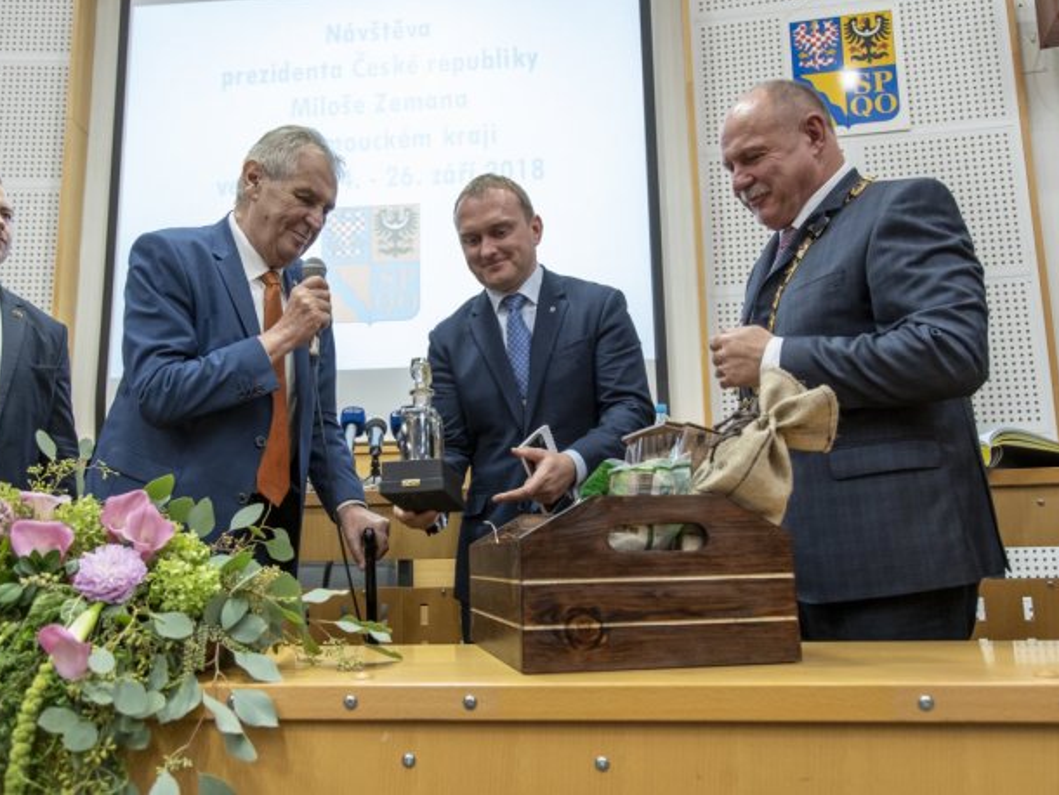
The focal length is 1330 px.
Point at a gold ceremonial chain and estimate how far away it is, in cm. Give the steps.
Pixel: (806, 249)
Opposite edges: (768, 330), (863, 177)
Apparent size = √((863 - 768)² + (330 - 177)²) = 180 px
Actual size ≈ 37.9 cm
Depth = focal length · actual size / apparent size = 1330 · 37.9 / 180 = 280.0 cm
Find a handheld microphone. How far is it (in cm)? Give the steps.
Pixel: (313, 273)
Opposite edges: (313, 257), (315, 360)
Apparent size = √((315 - 313)² + (360 - 257)²) = 103 px
Actual size ≈ 21.7 cm
Depth = focal length · actual size / apparent size = 1330 · 21.7 / 103 = 280.2 cm
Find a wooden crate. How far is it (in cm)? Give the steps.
Pixel: (638, 589)
Opposite edges: (471, 592), (794, 585)
Apparent size = √((794 - 471)² + (592 - 585)²) = 323 px
Actual size ≈ 44.7 cm
Depth = focal length · actual size / apparent size = 1330 · 44.7 / 323 = 184.1 cm
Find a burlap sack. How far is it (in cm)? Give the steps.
Pixel: (769, 445)
Opposite edges: (726, 495), (820, 386)
Apparent size = √((820 - 726)² + (495 - 386)²) = 144 px
Actual size ≈ 20.8 cm
Depth = focal length · actual size / apparent size = 1330 · 20.8 / 144 = 192.1 cm
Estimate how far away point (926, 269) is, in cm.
252.0
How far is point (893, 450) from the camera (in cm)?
250.6
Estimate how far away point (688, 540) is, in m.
1.886
